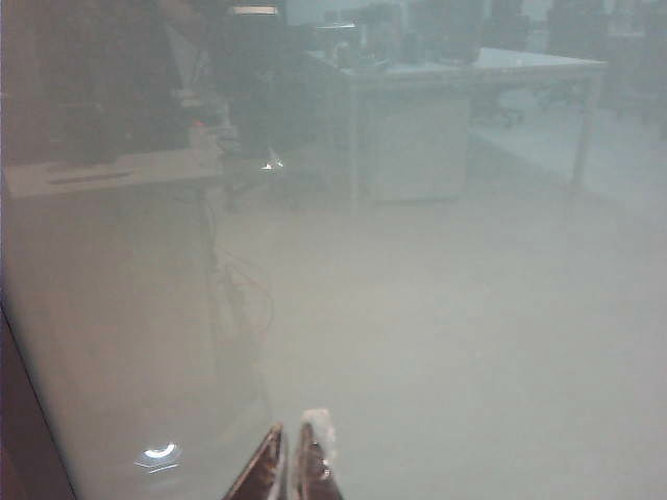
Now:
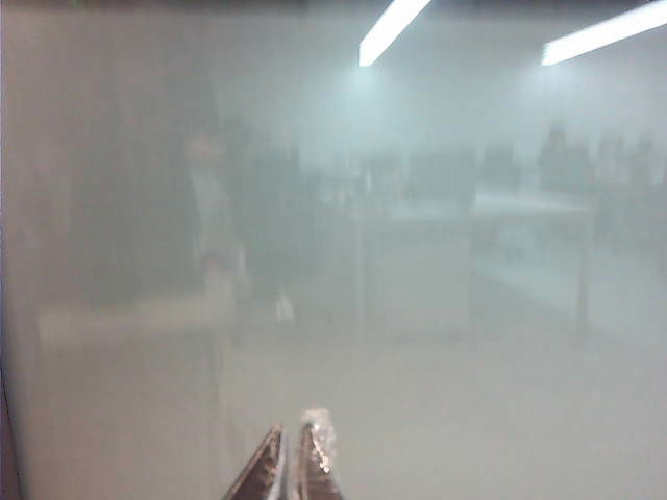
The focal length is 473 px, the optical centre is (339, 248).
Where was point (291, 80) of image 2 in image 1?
out of view
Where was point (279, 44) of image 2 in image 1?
out of view
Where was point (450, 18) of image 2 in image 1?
out of view
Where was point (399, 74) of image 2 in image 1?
out of view
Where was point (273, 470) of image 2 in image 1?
on the gripper
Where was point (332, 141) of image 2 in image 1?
out of view
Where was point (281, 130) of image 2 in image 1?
out of view
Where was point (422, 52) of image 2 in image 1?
out of view
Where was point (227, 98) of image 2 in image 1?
out of view
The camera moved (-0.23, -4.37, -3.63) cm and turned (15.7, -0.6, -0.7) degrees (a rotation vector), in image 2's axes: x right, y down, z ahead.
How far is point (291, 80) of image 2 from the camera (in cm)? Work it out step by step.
In image 1: out of view, so can't triangulate
Estimated depth ~ 39.0 cm
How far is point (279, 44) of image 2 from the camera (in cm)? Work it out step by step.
In image 1: out of view, so can't triangulate
Estimated depth ~ 38.6 cm
